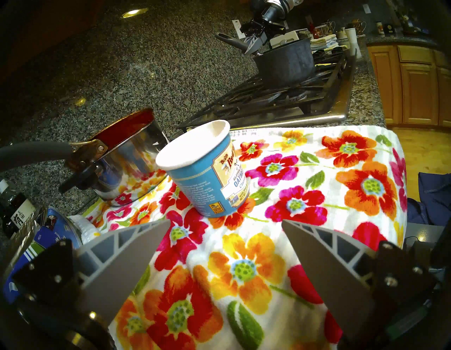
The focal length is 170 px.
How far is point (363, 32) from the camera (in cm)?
129.2
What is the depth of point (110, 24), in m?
0.427
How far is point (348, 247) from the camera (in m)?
0.067
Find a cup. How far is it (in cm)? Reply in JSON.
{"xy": [201, 162], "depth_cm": 14.7}
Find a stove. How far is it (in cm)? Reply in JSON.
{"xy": [320, 99], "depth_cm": 27.2}
